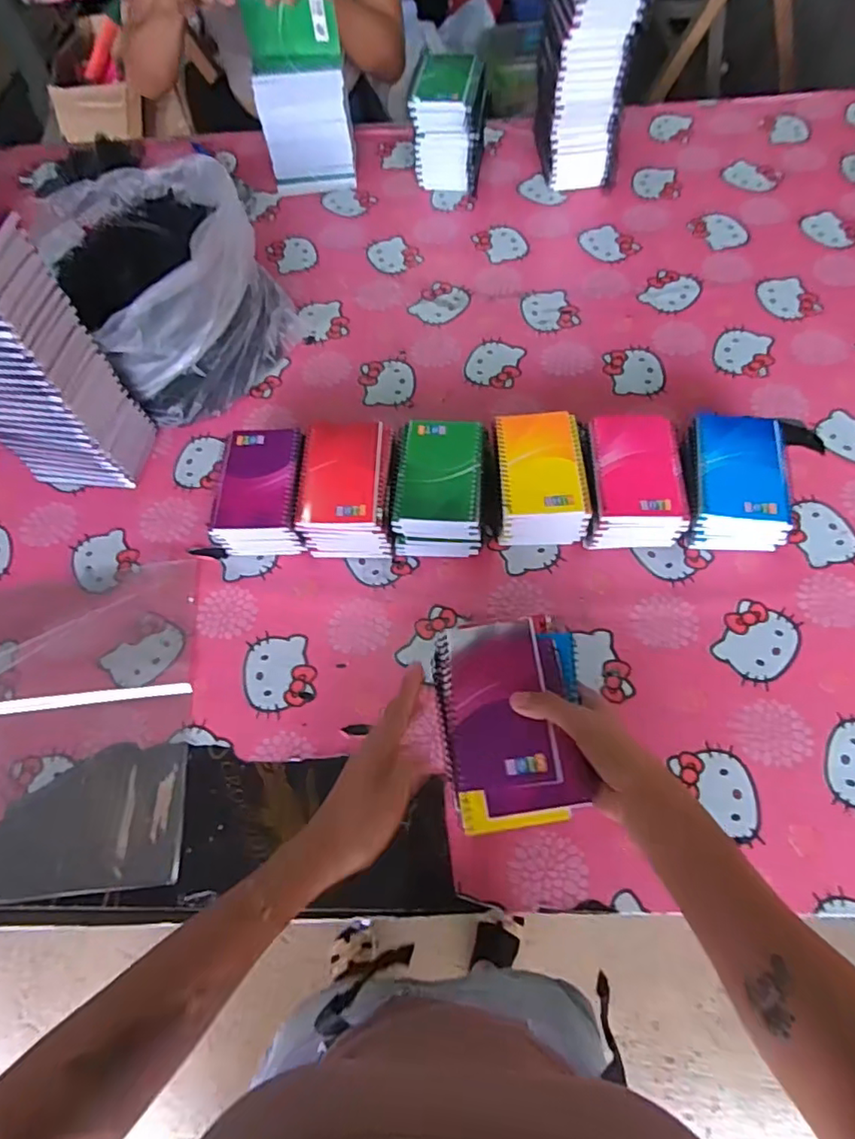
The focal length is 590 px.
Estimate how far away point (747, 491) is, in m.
0.594
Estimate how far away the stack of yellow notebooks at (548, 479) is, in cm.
64.5
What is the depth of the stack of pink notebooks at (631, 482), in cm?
63.9
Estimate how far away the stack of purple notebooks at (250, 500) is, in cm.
65.7
